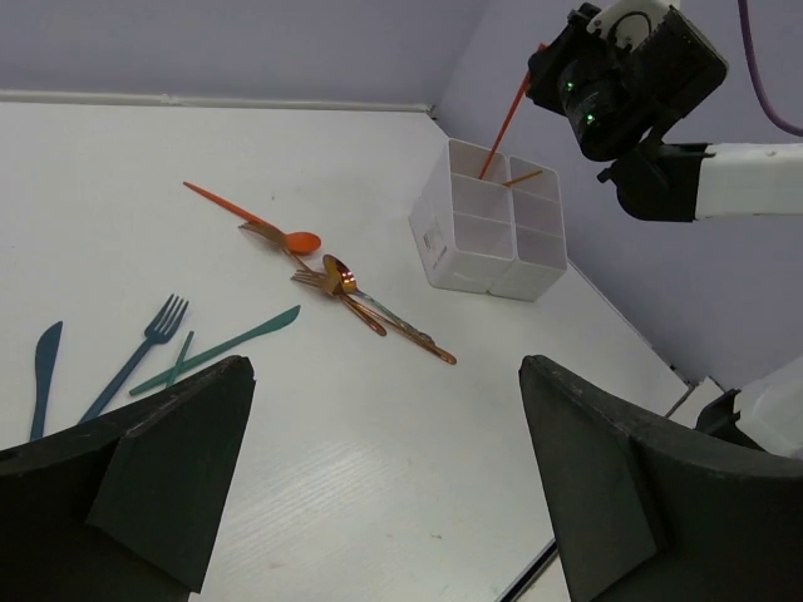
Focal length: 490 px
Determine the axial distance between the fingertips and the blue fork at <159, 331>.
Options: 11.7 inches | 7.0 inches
7.0 inches
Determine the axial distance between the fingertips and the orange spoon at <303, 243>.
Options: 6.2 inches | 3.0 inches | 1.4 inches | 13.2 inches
13.2 inches
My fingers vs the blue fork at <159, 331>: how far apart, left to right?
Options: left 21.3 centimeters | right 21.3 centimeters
left 21.3 centimeters
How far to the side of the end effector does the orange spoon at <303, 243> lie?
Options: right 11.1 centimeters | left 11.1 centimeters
left 11.1 centimeters
